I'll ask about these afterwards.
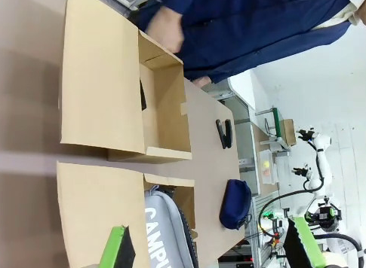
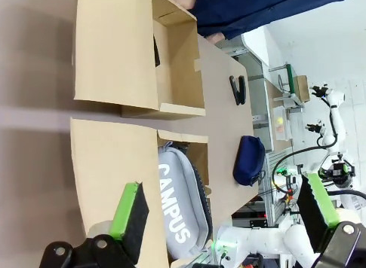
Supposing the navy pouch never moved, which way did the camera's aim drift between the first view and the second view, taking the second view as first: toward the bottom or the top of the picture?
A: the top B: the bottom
A
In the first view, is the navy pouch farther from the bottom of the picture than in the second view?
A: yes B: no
B
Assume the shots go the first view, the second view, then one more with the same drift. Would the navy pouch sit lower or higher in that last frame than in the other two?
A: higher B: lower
A
